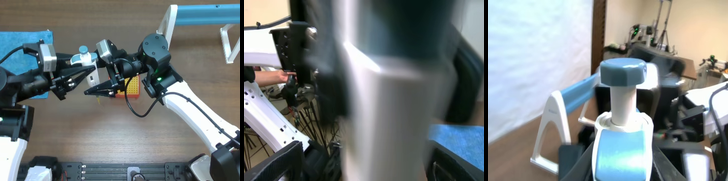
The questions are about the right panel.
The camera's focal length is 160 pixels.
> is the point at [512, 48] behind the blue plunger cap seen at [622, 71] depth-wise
yes
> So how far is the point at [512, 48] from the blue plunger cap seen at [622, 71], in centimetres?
66 centimetres
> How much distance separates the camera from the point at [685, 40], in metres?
3.22 metres
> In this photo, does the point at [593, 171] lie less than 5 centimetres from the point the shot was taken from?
no
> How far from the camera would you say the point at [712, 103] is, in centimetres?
25 centimetres
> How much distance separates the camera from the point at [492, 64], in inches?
22 inches
